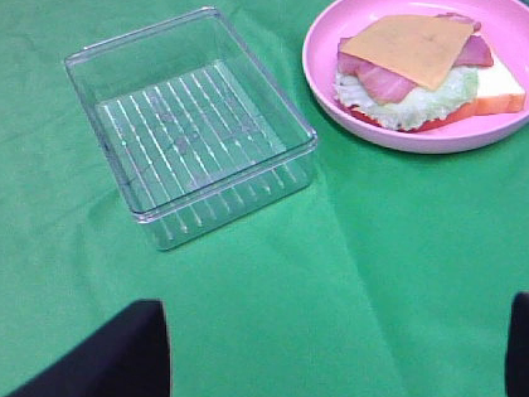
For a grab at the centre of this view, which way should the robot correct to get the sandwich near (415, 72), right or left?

right

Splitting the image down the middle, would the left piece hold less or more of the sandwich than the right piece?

less

